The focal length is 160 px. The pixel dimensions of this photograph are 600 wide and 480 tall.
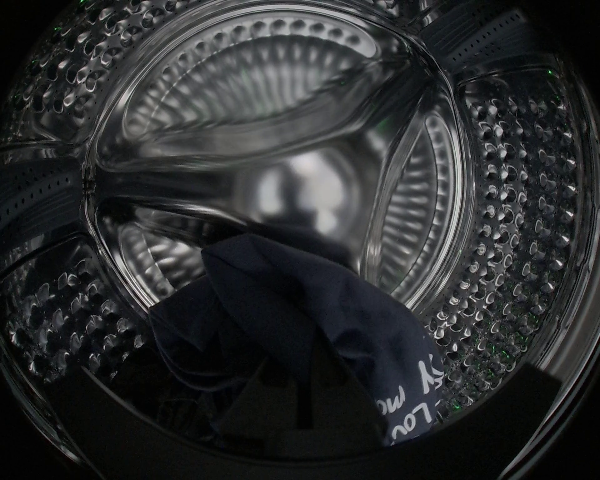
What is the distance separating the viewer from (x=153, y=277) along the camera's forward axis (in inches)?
5.80

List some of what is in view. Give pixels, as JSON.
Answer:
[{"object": "washing machine drum", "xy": [518, 207]}]

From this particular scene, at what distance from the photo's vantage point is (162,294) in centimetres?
15.5

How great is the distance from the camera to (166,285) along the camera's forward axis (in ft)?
0.51

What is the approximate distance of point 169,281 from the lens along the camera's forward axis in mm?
149
